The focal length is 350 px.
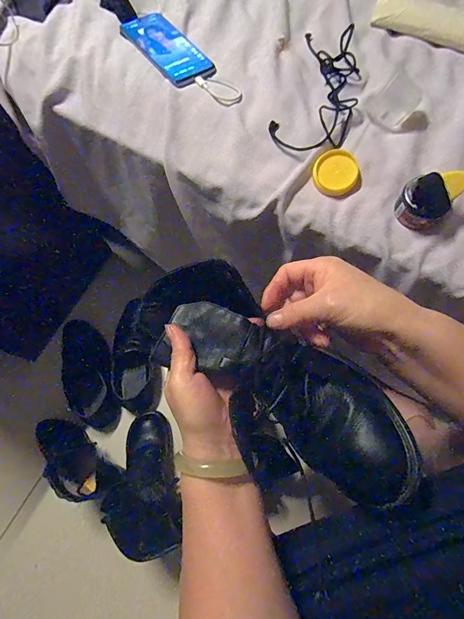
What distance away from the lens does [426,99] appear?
468 mm

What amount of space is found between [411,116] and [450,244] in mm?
185

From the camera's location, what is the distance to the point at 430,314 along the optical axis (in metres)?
0.272

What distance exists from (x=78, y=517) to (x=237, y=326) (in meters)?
0.747

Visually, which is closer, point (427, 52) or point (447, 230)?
point (447, 230)

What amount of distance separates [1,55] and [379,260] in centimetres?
64.2

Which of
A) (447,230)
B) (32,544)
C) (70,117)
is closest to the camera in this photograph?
(447,230)

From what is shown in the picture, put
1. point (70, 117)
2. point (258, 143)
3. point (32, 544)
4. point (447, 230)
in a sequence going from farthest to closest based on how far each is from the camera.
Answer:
point (32, 544) > point (70, 117) > point (258, 143) > point (447, 230)

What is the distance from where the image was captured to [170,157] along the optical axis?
48.9 centimetres

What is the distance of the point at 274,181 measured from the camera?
1.505 ft

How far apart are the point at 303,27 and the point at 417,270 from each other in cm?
42.3

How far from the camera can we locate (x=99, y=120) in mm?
506

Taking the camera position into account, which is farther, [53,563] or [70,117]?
[53,563]

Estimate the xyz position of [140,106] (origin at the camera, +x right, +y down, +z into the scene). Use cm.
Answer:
(-13.1, -29.0, 49.3)

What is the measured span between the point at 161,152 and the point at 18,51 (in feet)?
0.942

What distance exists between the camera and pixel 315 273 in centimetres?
29.4

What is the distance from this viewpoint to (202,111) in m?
0.482

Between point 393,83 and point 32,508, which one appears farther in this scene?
point 32,508

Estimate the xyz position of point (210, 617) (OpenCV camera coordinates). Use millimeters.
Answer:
(-16, 231, 259)

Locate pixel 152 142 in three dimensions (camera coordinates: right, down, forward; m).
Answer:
(-0.113, -0.236, 0.491)

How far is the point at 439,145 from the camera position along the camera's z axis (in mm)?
448

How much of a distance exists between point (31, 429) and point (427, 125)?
3.034ft

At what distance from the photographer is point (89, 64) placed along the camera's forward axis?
0.503 meters
